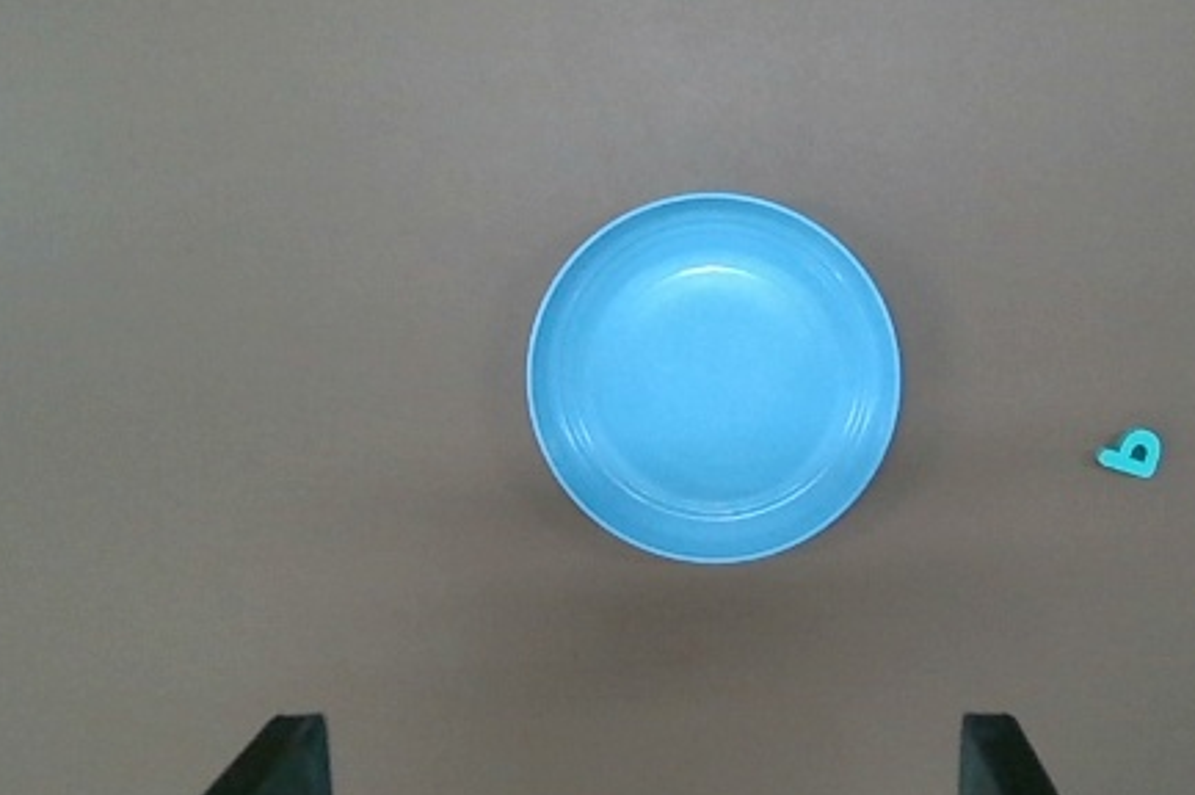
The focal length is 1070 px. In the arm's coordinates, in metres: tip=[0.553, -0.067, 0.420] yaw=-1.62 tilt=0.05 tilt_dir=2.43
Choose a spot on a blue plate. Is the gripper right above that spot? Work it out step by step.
Blue plate: pixel (713, 379)
Spot straight below the gripper: (720, 350)
Gap right in the picture ~ -0.004 m
Gap up in the picture ~ -0.015 m
Picture right, in the arm's axes = (cos(yaw), sin(yaw)) = (cos(-1.62), sin(-1.62)) = (-0.049, -0.999)
Picture up, in the arm's axes = (-sin(yaw), cos(yaw)) = (0.999, -0.049)
Move = gap right * picture right + gap up * picture up = -0.004 * (-0.049, -0.999) + (-0.015) * (0.999, -0.049) = (-0.015, 0.005) m
Target = tip + move = (0.553, -0.067) + (-0.015, 0.005) = (0.538, -0.062) m
Distance to move = sqrt((-0.015)**2 + 0.005**2) = 0.016 m
Lined up (within 0.02 m)? 0.016 < 0.02, so yes
